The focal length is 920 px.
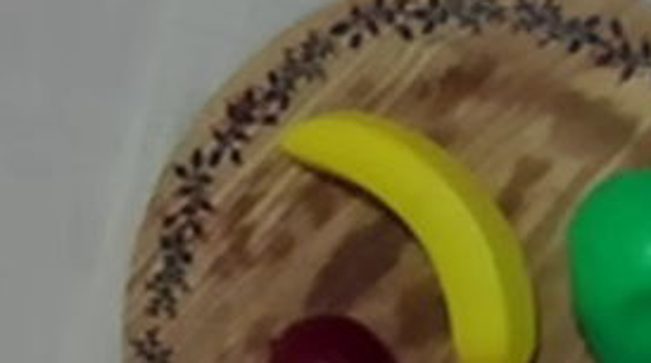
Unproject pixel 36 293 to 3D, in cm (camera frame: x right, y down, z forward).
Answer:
(-16.0, 5.8, 48.6)

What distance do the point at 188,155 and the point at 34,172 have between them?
4.49 inches

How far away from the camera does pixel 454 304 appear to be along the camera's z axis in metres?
0.351

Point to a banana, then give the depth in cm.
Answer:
(440, 231), 35.5 cm

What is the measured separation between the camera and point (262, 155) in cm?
43.4

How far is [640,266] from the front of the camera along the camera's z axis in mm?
302

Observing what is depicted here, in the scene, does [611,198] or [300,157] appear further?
[300,157]

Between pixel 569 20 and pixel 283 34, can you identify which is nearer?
pixel 569 20

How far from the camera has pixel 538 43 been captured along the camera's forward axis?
38.7cm

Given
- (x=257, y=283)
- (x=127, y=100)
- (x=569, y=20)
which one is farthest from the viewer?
(x=127, y=100)

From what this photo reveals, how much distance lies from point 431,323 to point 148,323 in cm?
14.2

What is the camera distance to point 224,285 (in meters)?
0.430

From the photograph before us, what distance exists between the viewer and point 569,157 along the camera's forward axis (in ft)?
1.237

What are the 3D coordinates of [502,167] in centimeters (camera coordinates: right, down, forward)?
(7.6, -0.6, 38.9)

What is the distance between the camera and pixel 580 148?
1.230 ft

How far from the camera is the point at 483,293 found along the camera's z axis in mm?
345

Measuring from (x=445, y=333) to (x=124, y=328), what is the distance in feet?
0.532

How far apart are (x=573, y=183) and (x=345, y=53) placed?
12.3 centimetres

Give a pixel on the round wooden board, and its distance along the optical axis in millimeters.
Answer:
(476, 62), 399 millimeters
